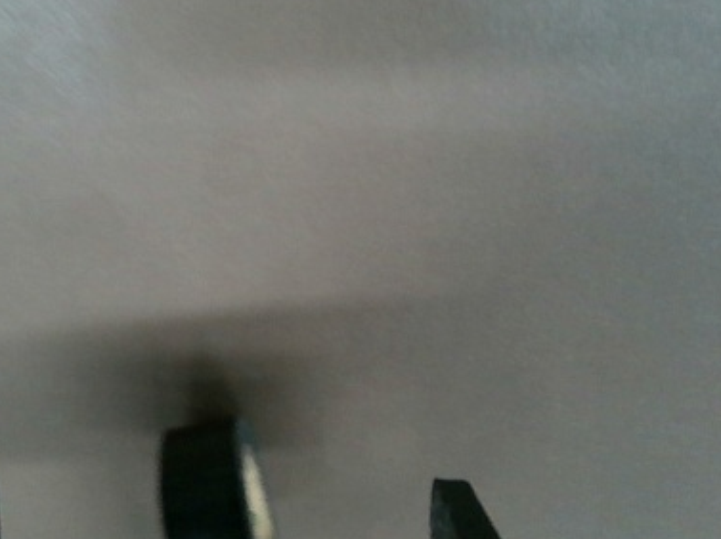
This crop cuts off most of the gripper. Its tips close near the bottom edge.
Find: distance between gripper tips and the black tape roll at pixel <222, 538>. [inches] 0.4 inches
